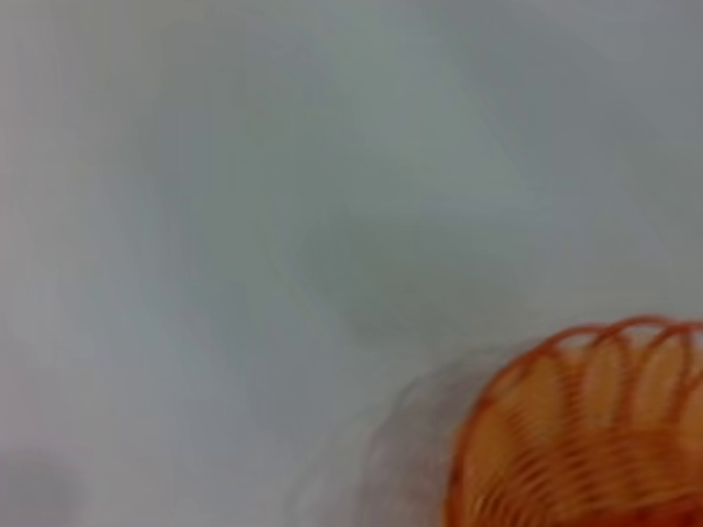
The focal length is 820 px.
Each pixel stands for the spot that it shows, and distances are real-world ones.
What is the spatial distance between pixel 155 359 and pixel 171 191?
7.2 centimetres

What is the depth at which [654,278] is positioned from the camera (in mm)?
400

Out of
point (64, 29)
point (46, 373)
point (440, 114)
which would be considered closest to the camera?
point (46, 373)

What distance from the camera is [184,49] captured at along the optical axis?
36.1 centimetres

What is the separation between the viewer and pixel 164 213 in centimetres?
31.4

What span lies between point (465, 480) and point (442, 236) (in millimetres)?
109

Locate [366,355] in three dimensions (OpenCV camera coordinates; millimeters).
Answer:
(6, 35, 316)

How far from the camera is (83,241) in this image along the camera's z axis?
0.970 ft

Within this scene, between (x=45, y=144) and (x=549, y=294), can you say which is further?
(x=549, y=294)

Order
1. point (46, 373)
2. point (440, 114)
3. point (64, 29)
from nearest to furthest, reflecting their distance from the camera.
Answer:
point (46, 373), point (64, 29), point (440, 114)

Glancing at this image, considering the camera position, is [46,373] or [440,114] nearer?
[46,373]

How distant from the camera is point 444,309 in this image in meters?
0.342

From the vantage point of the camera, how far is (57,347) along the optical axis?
27.3 centimetres

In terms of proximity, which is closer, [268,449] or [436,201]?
[268,449]

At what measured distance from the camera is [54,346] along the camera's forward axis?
0.272 metres

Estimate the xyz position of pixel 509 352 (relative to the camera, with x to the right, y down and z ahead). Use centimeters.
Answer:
(6.5, 3.7, 34.3)

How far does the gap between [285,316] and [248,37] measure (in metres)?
0.144

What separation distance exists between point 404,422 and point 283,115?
14.5cm

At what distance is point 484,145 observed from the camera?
404mm

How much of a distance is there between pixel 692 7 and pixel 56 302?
455 millimetres

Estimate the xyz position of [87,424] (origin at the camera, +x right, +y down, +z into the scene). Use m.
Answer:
(-0.085, 0.052, 0.264)

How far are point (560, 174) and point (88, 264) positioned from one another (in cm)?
23.6

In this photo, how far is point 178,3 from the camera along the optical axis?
37.3 centimetres
